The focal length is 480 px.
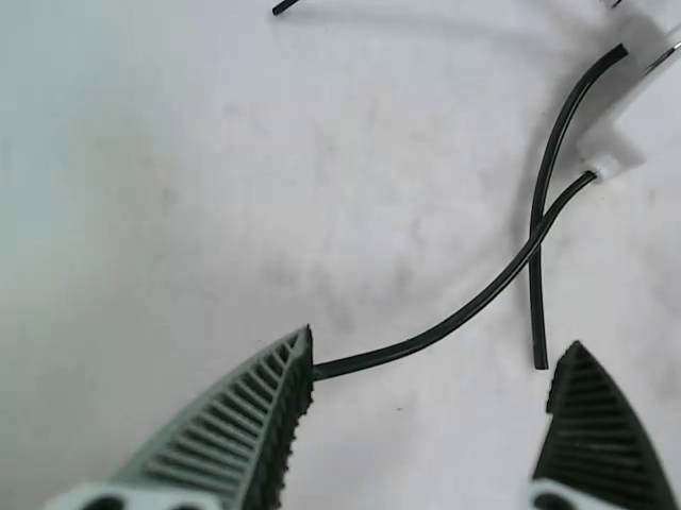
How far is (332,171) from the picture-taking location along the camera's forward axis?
16.3 centimetres

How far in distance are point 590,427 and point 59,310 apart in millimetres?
161

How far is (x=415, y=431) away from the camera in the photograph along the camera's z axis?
5.82 inches

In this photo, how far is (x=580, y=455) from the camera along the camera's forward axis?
0.087 meters

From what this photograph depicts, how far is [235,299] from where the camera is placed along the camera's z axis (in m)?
0.161

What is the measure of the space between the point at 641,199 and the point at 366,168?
85mm

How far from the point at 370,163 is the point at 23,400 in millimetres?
142

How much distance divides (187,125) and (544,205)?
12.2 cm

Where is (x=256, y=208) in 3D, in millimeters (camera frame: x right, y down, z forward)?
(-25, -14, 164)

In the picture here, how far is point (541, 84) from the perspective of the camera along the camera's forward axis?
0.522ft

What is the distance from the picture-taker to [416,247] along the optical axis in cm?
15.6

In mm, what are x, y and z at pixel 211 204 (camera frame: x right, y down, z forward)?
(-41, -15, 166)

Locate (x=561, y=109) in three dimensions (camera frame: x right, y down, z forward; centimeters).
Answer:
(7.5, -4.5, 15.8)

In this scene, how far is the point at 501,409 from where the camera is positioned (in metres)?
0.146

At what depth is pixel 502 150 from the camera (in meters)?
0.158

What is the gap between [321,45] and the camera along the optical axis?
0.169 metres

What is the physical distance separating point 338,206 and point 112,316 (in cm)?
8.5
